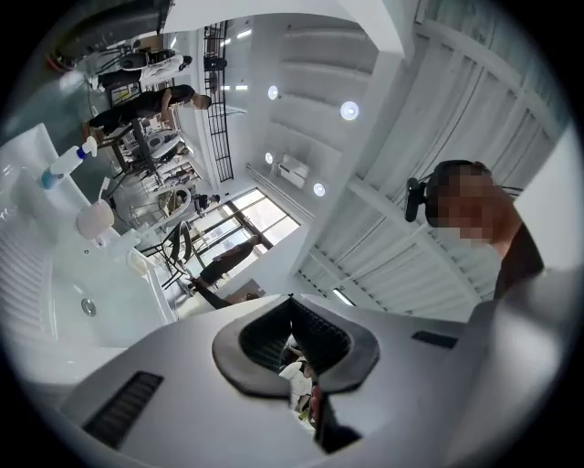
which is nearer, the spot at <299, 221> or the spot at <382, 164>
The spot at <382, 164>.
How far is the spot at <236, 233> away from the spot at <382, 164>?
5.42 metres.
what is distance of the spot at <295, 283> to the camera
4.48 metres.
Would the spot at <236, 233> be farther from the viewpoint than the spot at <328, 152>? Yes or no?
Yes.
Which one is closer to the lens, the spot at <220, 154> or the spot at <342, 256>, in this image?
The spot at <342, 256>.
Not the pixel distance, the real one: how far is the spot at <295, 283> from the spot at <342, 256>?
2.42 metres.
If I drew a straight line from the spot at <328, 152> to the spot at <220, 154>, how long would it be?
4.63 metres.
